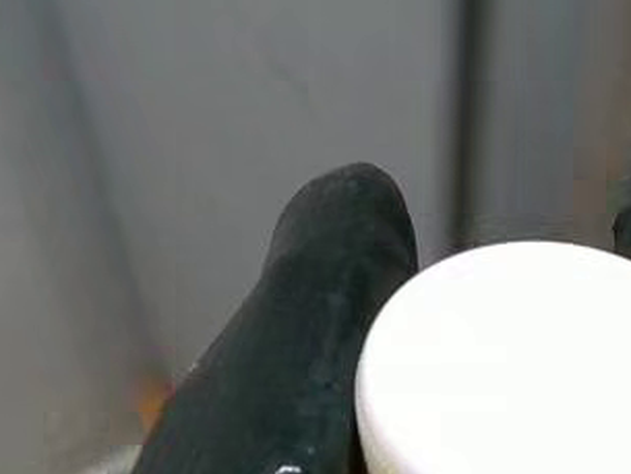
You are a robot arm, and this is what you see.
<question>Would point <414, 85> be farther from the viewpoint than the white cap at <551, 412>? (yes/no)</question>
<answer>yes</answer>
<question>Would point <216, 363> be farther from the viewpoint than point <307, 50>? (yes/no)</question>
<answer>no</answer>
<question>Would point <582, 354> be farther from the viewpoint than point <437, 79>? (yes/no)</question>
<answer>no</answer>
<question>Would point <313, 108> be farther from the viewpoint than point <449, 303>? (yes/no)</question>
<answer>yes</answer>
